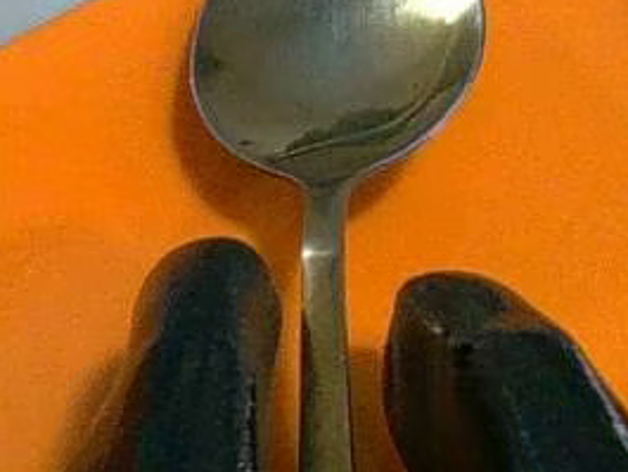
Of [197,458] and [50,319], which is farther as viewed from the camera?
[50,319]

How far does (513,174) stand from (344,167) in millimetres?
23

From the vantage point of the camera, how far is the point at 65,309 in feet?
0.403

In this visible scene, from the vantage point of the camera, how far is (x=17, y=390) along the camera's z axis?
0.116 meters

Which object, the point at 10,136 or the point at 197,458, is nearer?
the point at 197,458

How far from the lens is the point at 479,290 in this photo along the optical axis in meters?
0.098

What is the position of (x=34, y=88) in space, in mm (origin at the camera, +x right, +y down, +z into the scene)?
(-41, -22, 139)

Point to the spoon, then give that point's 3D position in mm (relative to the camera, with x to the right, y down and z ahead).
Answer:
[332,41], at (2, -27, 135)

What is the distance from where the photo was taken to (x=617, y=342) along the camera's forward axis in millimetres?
120

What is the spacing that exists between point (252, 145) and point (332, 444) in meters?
0.049

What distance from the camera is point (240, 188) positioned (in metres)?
0.135

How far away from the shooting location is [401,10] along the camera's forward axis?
0.135 m

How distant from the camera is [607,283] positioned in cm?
12.5

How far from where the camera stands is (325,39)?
13.5 cm

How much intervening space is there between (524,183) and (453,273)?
0.033 metres

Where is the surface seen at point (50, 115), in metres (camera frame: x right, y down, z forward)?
(-0.038, -0.018, 0.137)
